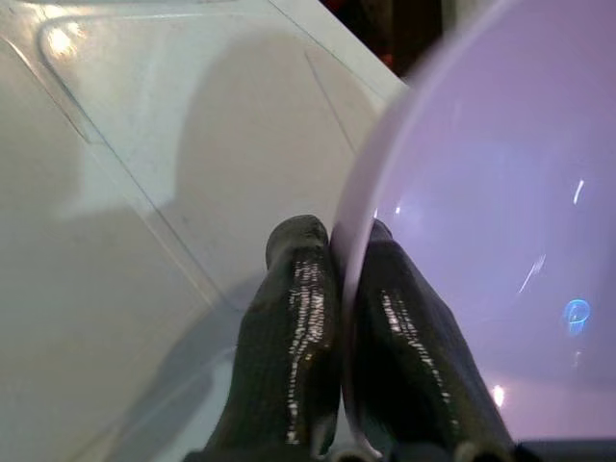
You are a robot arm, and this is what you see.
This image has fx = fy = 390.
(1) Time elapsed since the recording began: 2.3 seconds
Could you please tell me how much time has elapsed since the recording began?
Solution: 2.3 seconds
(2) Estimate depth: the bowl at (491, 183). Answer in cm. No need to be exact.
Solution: 12 cm
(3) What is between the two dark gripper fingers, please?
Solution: The rim of the purple bowl
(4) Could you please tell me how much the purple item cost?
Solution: Sorry, its price can't be told from a photo.
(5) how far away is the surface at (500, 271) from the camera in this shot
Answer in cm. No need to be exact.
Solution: 13 cm
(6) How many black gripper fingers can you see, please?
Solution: Two fingers
